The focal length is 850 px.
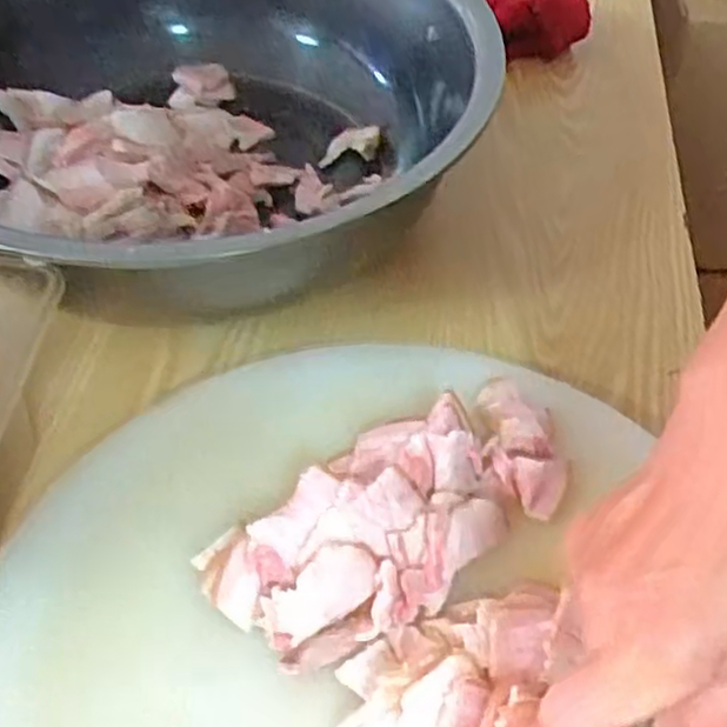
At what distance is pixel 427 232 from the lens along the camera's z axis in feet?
1.643

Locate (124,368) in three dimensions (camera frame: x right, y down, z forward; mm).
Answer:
(-128, 3, 459)

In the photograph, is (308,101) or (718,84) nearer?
(308,101)

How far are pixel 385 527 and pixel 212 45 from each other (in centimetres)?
40.8

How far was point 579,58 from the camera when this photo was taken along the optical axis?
700 mm

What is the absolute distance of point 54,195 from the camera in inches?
19.29

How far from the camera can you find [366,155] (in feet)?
1.908

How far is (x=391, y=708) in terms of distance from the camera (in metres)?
0.328

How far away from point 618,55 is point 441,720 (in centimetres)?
58.9

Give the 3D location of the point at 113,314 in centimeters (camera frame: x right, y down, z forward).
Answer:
(-13.1, -2.6, 45.0)

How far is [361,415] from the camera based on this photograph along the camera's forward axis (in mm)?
438

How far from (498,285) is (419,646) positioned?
9.37 inches

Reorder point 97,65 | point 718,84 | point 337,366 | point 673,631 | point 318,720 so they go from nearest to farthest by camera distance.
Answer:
1. point 673,631
2. point 318,720
3. point 337,366
4. point 97,65
5. point 718,84

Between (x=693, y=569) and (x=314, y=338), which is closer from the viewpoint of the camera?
(x=693, y=569)

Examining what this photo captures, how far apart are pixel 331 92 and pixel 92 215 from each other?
21.8 centimetres

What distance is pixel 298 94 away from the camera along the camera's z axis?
63.0 cm

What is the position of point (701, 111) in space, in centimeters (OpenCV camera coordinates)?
(35.5, -26.4, 88.1)

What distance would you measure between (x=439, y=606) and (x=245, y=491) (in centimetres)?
10.7

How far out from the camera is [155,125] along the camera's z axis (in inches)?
21.52

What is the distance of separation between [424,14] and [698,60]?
420mm

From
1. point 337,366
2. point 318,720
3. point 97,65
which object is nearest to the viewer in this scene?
point 318,720

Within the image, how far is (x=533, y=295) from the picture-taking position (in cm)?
52.4

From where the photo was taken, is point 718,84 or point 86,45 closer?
point 86,45
